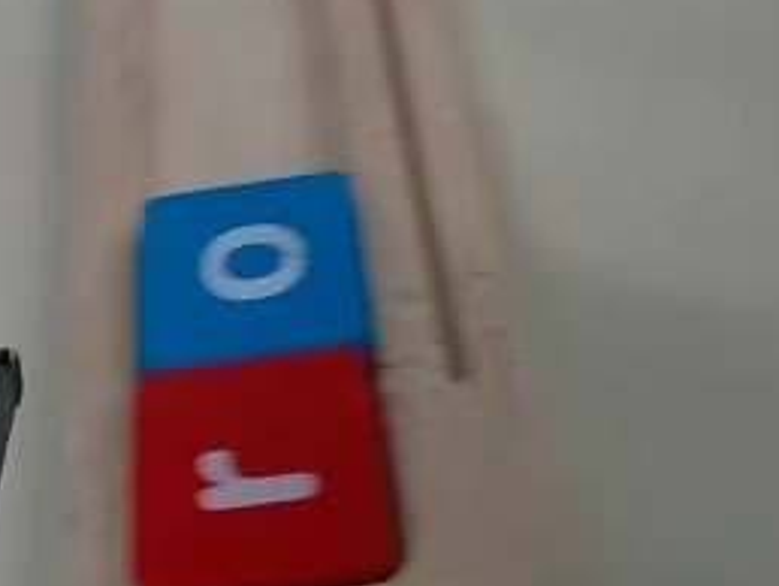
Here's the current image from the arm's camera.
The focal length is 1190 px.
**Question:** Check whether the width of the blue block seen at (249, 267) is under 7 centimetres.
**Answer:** yes

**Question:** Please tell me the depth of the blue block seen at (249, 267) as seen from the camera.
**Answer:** roughly 15.5 centimetres

